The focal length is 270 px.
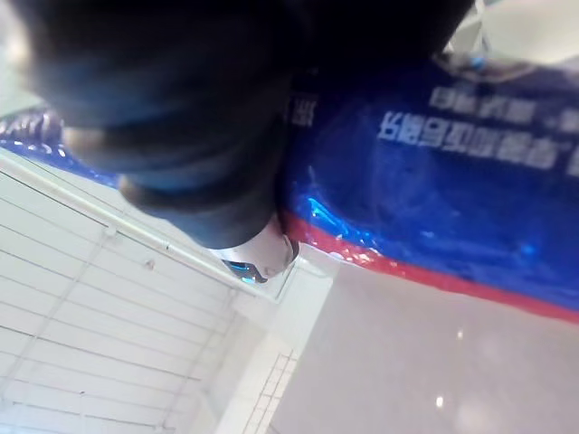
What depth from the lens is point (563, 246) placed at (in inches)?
2.39

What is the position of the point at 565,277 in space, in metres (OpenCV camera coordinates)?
(0.065, 0.011, 0.061)

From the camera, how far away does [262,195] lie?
3.19 inches

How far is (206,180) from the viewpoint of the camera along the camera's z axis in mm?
68

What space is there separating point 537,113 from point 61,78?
0.097 metres

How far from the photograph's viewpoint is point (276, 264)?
0.339ft

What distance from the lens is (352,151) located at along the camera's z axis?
0.077 meters

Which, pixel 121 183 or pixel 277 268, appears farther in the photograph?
pixel 277 268

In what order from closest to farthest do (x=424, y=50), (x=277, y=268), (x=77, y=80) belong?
(x=77, y=80) → (x=424, y=50) → (x=277, y=268)

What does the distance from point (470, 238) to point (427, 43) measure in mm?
49

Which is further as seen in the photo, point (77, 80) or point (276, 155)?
point (276, 155)

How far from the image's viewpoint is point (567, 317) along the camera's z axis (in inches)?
2.55

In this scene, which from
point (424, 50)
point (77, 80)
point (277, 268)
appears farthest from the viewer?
point (277, 268)

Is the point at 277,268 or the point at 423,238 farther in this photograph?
the point at 277,268

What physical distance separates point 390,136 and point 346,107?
0.046 feet

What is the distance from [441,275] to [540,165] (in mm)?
34

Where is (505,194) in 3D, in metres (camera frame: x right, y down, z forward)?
(0.054, -0.008, 0.065)

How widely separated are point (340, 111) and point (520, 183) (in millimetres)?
47

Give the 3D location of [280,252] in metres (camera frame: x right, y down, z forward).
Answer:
(-0.001, 0.009, 0.101)

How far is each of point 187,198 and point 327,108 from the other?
1.77 inches

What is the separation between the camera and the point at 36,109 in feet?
0.433

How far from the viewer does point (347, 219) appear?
83mm

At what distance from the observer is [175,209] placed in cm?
7.2
